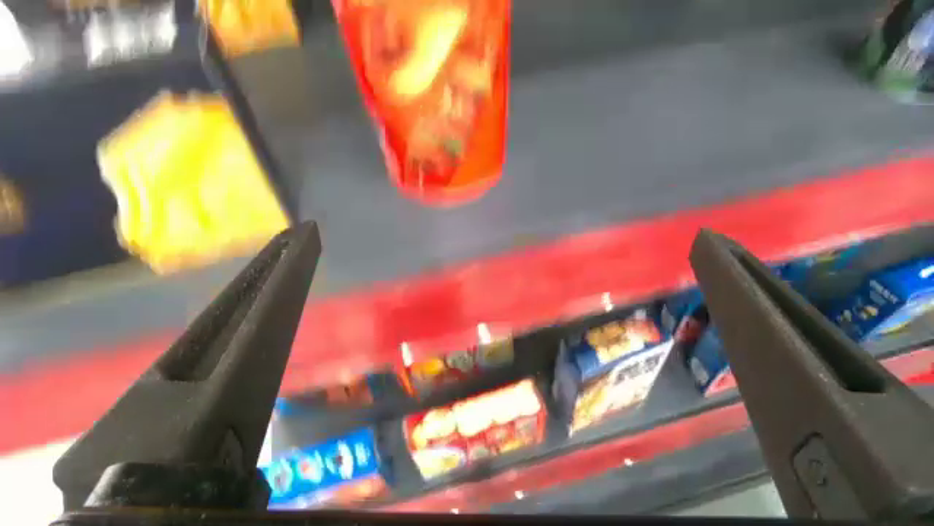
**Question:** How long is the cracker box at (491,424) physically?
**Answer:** 14.4 cm

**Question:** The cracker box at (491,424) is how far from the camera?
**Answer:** 48.2 cm

